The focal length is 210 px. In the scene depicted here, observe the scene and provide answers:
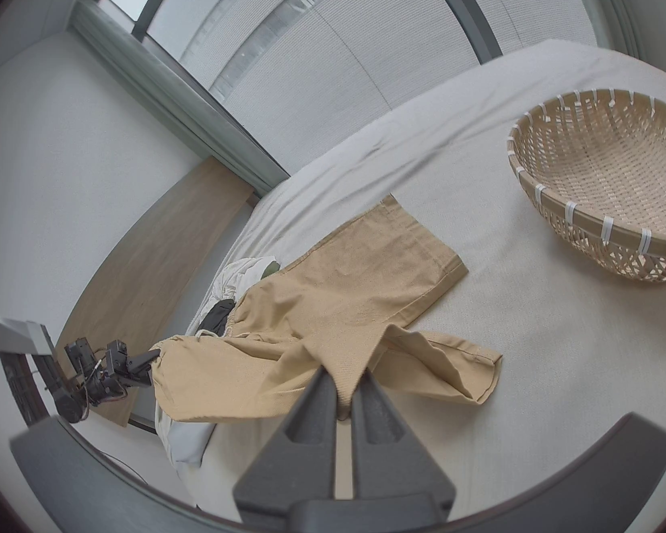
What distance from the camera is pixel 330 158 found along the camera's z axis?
889 millimetres

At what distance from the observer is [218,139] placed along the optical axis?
1.05 metres

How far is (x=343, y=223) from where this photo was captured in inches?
17.45

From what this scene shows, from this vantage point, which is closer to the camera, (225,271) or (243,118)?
(225,271)

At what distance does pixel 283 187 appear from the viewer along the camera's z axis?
3.735 feet

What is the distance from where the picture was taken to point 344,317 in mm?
262

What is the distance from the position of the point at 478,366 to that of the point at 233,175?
154.4cm

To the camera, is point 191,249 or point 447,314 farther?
point 191,249

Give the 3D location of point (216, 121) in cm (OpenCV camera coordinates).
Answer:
(-69.9, -83.5, 96.9)

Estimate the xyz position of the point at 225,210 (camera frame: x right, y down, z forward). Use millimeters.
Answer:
(-659, -333, 1164)

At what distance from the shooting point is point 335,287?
33.9 cm

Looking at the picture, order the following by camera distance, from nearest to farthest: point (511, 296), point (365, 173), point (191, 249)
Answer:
point (511, 296), point (365, 173), point (191, 249)

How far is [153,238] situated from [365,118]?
1.27 meters

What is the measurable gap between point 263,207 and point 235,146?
437mm

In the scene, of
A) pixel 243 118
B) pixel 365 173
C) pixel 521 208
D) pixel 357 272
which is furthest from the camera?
pixel 243 118

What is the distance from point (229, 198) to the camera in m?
1.20

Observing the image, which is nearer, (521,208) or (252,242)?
(521,208)

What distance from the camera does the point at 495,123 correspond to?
0.29m

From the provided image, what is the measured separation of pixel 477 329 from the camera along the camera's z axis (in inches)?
6.56

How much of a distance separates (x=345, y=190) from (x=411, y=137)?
0.24 metres

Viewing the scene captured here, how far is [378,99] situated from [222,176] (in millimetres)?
1057

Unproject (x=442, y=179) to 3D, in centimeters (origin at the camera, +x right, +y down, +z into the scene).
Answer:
(18.8, -14.9, 31.4)

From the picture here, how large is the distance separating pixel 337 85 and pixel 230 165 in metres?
0.82
